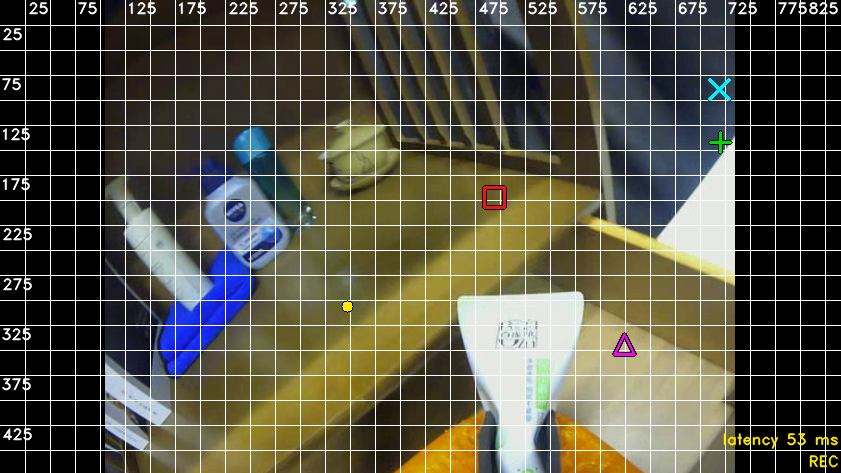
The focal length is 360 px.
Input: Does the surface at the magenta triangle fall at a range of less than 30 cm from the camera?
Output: yep
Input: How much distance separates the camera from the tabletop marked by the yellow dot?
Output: 23.1 cm.
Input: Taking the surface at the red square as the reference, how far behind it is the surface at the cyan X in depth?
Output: Estimated 26.1 cm.
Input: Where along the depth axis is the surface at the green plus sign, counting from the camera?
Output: About 61.0 cm.
